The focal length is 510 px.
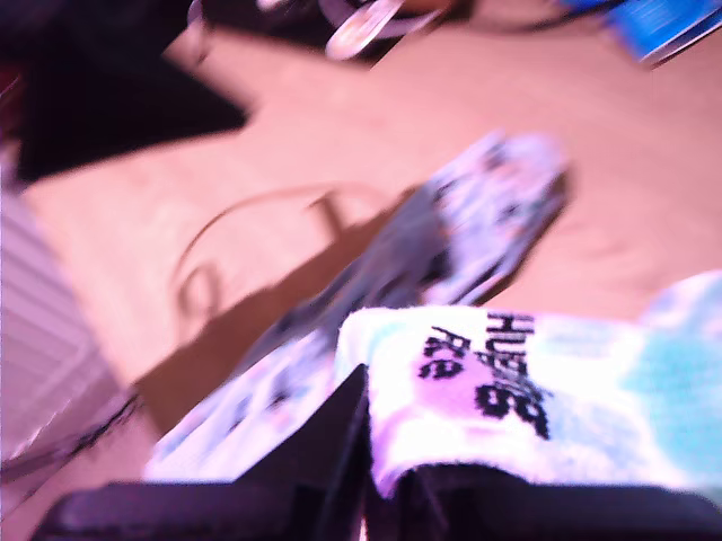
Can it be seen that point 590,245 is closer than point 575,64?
Yes

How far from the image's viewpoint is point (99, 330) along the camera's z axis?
0.400m

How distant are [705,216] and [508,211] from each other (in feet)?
0.374

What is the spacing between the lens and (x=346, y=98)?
0.456 m

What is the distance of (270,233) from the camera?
0.399 metres

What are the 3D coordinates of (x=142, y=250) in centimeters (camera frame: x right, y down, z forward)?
(-19.1, -1.9, 43.3)

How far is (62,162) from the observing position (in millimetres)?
170

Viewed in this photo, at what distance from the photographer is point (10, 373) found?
103.3 cm

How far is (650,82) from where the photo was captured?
14.26 inches

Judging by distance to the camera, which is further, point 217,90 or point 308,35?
point 308,35

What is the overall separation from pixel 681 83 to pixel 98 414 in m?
1.338

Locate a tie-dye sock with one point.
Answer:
[508,383]

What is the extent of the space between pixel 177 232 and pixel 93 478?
1092mm

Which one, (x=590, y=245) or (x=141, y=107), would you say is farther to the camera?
(x=590, y=245)

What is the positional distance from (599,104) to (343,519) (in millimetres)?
363

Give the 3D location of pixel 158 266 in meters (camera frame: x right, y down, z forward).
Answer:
(-0.171, -0.006, 0.417)

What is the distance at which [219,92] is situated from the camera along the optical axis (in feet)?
0.634

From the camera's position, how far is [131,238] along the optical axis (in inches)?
17.55
